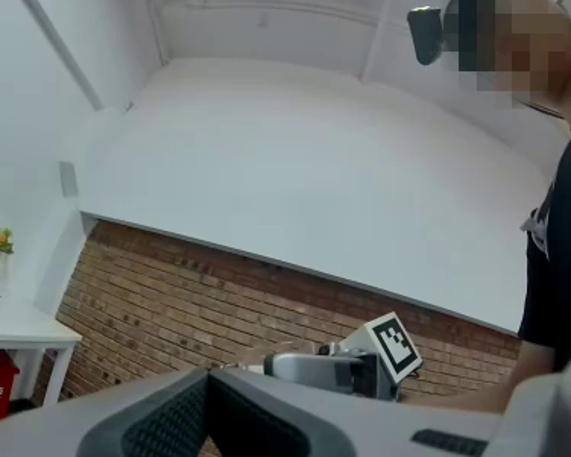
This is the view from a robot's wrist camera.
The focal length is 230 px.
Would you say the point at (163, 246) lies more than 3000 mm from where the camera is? No.
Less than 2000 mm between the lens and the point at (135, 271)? Yes.
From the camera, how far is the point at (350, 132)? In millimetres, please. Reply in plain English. It's about 1515 mm away.
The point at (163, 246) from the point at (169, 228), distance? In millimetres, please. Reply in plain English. About 177 mm apart.
